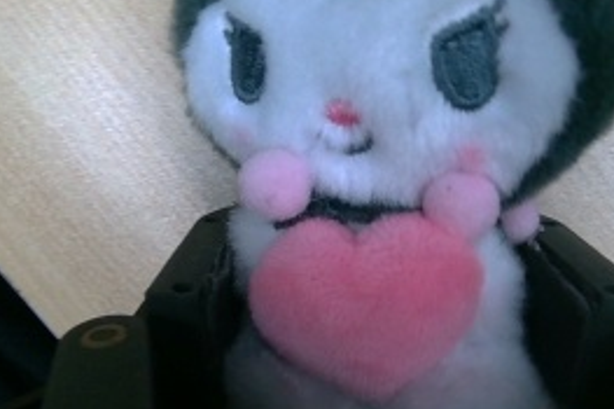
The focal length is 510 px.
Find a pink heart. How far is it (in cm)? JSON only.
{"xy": [363, 300], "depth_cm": 7.2}
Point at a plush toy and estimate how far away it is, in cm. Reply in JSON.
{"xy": [412, 73], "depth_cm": 7.0}
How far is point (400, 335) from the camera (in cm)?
7.2
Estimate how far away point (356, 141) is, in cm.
7.5
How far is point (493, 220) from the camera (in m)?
0.076
